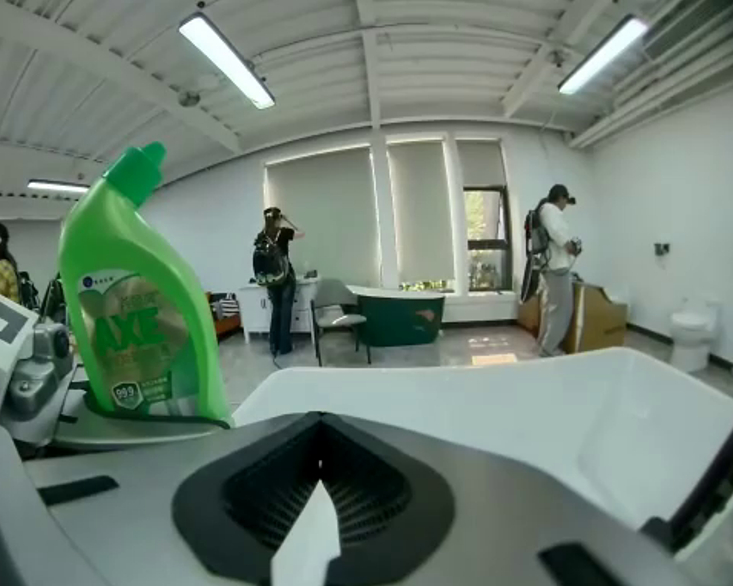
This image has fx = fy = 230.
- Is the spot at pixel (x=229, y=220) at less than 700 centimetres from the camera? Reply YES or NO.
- YES
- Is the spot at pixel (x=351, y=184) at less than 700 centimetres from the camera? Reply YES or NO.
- YES
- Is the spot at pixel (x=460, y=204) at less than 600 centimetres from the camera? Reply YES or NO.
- YES
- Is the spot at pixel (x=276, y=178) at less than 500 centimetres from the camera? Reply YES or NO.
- YES
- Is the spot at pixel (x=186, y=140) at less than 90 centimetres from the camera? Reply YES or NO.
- NO
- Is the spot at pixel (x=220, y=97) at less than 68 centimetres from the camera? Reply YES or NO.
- NO
